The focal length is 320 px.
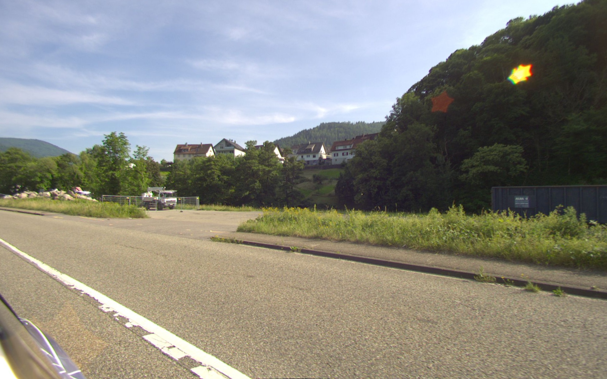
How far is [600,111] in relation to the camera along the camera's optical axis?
55404 mm

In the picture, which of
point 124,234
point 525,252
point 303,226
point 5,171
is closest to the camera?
point 525,252

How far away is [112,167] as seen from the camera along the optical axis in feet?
215

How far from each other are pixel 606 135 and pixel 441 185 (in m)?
33.7

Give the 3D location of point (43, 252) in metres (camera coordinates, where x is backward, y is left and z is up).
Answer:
(-8.29, 6.70, -1.65)

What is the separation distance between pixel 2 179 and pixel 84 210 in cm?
7386

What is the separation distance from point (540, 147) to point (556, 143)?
2.72 metres

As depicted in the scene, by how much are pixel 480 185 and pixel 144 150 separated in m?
67.1

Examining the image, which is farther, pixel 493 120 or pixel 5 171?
pixel 5 171

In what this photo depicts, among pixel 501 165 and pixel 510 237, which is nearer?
pixel 510 237

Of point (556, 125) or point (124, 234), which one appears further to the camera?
point (556, 125)

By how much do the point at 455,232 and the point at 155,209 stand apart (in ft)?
167

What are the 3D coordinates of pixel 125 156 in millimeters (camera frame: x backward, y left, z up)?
(-66031, 36180, 6586)

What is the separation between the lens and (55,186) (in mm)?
69812

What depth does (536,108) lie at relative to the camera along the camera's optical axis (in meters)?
66.4

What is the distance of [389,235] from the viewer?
7818 millimetres

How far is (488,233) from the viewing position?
288 inches

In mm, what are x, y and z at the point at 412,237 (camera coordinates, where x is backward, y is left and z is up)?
(-7726, -2781, -1156)

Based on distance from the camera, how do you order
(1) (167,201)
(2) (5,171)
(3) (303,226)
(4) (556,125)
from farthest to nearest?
(2) (5,171)
(4) (556,125)
(1) (167,201)
(3) (303,226)

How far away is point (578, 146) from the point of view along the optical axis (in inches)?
2189

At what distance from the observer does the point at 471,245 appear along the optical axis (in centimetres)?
657

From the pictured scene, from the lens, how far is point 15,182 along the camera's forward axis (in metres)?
71.6

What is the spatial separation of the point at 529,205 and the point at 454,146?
63251mm
